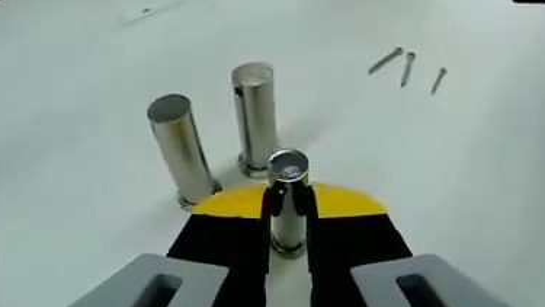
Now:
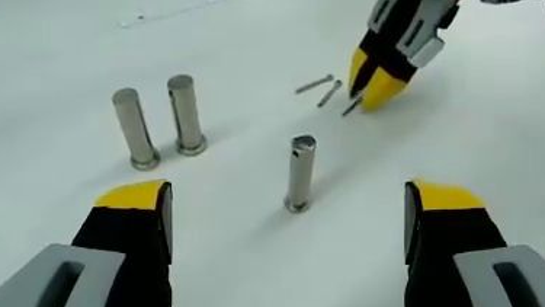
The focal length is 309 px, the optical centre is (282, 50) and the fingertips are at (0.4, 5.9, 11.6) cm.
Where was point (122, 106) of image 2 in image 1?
[166, 125]
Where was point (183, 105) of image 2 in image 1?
[256, 107]
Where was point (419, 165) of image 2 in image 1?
[527, 138]
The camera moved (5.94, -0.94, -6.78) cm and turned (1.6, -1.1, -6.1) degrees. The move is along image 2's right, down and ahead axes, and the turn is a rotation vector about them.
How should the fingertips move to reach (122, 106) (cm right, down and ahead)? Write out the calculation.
Same point in image 1: (166, 125)
Lens distortion: too large to triangulate
Estimated depth ≈ 18.5 cm
Right of the camera ≈ -10.7 cm
Down from the camera ≈ 3.8 cm
Offset = (right, down, depth) - fingertips = (-10.7, 3.8, 18.5) - (0.4, 5.9, 11.6) = (-11.1, -2.1, 6.9) cm
Is that point where the fingertips would close? no
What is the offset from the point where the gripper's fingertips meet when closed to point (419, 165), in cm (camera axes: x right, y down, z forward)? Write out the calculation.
Same point in image 1: (527, 138)
Lens distortion: too large to triangulate
Estimated depth ≈ 23.0 cm
Right of the camera ≈ 11.6 cm
Down from the camera ≈ 9.7 cm
Offset = (right, down, depth) - fingertips = (11.6, 9.7, 23.0) - (0.4, 5.9, 11.6) = (11.2, 3.8, 11.4) cm
Is that point where the fingertips would close? no
